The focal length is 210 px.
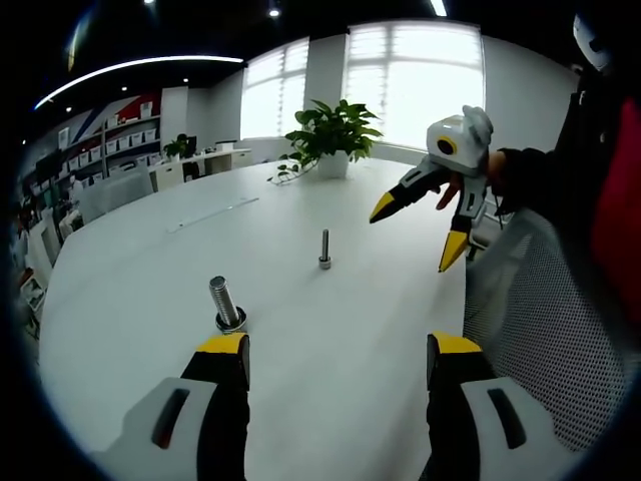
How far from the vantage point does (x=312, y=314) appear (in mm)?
238

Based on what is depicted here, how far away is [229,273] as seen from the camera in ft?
0.958

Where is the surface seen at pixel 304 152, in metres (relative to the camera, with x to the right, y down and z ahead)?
(-0.117, -0.389, 0.823)

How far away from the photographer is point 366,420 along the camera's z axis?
131mm

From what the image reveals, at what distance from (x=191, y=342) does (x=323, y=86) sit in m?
3.166

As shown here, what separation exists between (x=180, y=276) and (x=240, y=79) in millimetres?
4791

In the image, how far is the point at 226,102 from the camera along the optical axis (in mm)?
3498

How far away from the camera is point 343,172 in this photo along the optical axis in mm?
915

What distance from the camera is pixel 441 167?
24.3 centimetres

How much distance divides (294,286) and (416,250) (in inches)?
9.61

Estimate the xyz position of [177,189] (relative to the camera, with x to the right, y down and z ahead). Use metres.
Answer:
(-0.700, -0.254, 0.748)

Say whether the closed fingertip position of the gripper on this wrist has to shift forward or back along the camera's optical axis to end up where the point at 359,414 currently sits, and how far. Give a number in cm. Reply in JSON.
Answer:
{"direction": "forward", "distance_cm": 2.0}

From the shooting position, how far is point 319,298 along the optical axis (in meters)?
0.264

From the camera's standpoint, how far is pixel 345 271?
319 mm

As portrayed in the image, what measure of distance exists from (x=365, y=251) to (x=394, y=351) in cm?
20.5

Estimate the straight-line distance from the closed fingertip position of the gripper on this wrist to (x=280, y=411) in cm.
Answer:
9.3

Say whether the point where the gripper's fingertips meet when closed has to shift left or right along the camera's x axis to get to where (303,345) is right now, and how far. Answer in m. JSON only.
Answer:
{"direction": "left", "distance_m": 0.033}

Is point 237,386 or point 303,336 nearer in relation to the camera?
point 237,386

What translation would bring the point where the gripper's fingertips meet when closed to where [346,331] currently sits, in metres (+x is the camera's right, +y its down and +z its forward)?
(0.011, 0.034, 0.104)

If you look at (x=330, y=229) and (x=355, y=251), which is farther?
(x=330, y=229)

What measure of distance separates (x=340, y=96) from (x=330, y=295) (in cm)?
287.0

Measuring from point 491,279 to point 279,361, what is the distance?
31.1cm

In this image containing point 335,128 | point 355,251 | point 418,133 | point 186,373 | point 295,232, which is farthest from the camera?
point 418,133

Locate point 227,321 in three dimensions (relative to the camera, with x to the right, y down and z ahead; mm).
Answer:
(-108, 77, 189)

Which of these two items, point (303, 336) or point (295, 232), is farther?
point (295, 232)

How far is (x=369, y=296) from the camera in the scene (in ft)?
0.894

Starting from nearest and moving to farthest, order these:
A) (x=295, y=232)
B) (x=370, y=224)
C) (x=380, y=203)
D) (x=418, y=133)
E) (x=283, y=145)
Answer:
1. (x=380, y=203)
2. (x=295, y=232)
3. (x=370, y=224)
4. (x=418, y=133)
5. (x=283, y=145)
